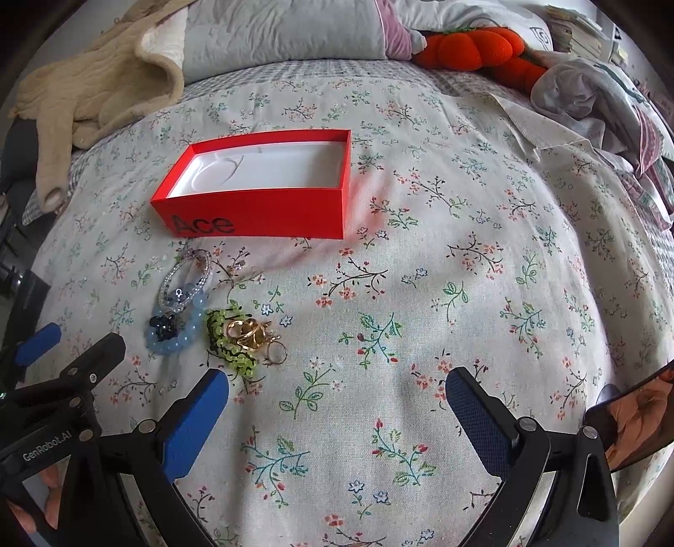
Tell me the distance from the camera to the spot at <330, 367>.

Depth: 171 millimetres.

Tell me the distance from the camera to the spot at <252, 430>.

Around 144 millimetres.

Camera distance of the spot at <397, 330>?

Maybe 178 millimetres.

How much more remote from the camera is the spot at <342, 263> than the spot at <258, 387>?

37 millimetres.

